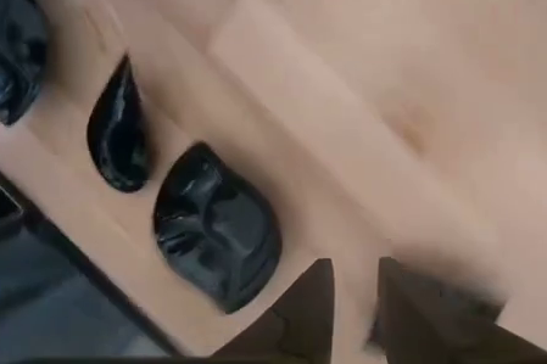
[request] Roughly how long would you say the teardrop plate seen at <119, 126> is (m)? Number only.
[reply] 0.069
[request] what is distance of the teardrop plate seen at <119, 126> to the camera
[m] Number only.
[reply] 0.238
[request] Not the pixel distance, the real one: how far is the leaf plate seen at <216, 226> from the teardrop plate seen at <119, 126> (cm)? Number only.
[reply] 8.6
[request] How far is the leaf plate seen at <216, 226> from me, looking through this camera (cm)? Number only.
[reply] 22.9
